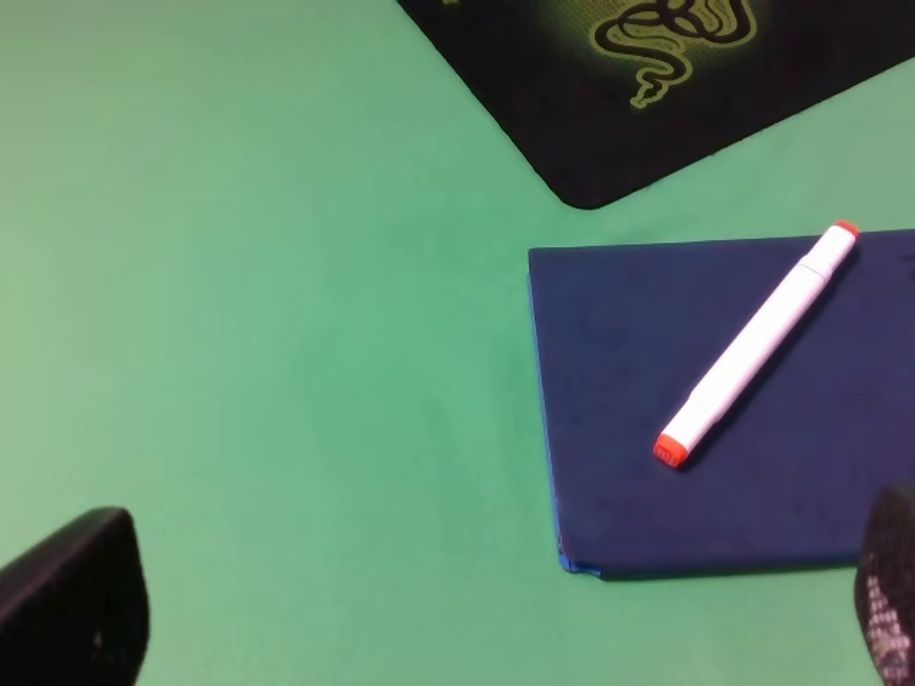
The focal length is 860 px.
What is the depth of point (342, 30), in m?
0.533
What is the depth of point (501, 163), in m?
0.476
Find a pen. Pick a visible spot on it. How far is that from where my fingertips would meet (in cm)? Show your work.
Where the fingertips would meet: pixel (489, 559), depth ≈ 12.4 cm
Pen: pixel (805, 282), depth ≈ 39.9 cm
Ahead = object depth - fingertip depth = 39.9 - 12.4 = 27.5 cm
Right of the fingertips ≈ 15.2 cm
Down from the fingertips ≈ -6.0 cm
Distance = √(ahead² + right² + down²) = √(27.5² + 15.2² + (-6.0)²) = 32.0 cm
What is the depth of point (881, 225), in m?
0.451
